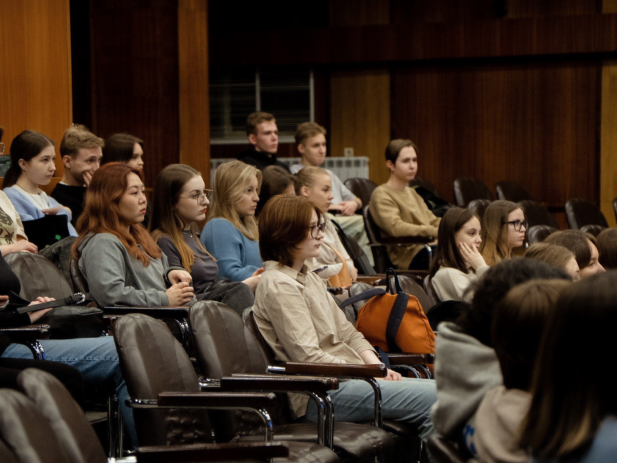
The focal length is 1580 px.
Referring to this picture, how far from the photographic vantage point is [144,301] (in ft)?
19.7

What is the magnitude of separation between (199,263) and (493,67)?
1010cm

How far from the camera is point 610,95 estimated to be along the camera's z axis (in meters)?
16.2

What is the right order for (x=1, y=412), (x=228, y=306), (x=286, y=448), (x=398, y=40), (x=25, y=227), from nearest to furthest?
(x=1, y=412), (x=286, y=448), (x=228, y=306), (x=25, y=227), (x=398, y=40)

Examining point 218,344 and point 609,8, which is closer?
point 218,344

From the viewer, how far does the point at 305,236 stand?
5.35 m

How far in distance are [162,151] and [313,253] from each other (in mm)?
8179

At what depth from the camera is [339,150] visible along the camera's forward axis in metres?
17.7

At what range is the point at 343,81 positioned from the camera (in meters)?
17.6

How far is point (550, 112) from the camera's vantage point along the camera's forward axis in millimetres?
16541

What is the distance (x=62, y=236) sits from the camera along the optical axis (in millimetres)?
7269

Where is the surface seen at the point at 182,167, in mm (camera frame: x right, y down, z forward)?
(-570, -290, 7130)

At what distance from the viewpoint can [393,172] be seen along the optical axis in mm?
11279

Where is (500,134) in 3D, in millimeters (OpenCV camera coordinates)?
(2055, -1040, 16869)

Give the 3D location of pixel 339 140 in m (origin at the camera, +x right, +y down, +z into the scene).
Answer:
(0.35, -1.02, 17.71)

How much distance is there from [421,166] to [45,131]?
304 inches

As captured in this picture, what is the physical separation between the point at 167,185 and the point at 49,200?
1.25 meters

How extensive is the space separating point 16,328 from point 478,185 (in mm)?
10374

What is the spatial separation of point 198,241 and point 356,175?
30.5 feet

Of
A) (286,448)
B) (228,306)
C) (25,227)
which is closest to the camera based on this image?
(286,448)

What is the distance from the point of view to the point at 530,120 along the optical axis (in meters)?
16.7

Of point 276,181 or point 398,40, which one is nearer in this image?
point 276,181
